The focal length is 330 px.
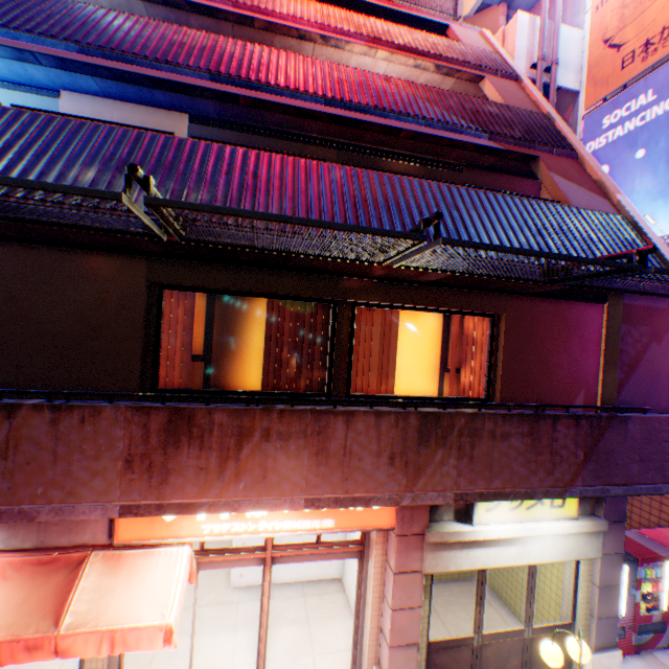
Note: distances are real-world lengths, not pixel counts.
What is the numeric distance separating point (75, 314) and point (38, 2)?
5.77m

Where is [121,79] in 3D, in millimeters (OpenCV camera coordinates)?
(-3505, -4194, 5512)

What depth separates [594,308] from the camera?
6.46 meters

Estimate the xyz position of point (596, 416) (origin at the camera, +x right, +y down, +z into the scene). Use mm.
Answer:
(3822, 1198, 4883)

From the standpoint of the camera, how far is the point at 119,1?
769 cm

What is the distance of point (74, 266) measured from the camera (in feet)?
15.2

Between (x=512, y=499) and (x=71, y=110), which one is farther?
(x=71, y=110)

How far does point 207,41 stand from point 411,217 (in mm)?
5564

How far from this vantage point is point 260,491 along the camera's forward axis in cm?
390

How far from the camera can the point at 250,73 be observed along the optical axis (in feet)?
19.7

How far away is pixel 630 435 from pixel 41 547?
8490 millimetres

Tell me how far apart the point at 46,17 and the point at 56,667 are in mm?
11245

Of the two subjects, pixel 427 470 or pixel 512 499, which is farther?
pixel 512 499

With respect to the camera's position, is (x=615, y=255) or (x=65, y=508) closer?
(x=65, y=508)

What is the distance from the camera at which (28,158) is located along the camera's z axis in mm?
3811

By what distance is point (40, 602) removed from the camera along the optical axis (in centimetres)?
404

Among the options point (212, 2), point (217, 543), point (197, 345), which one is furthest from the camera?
point (217, 543)

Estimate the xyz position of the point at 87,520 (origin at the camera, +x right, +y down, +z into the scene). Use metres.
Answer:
(-3.33, 2.50, 4.50)

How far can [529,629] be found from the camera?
19.8 feet

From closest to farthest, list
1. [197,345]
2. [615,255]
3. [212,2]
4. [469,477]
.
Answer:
[615,255] → [469,477] → [197,345] → [212,2]

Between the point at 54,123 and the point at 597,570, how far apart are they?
1104 centimetres

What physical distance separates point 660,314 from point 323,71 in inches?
295

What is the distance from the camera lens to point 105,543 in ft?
14.9
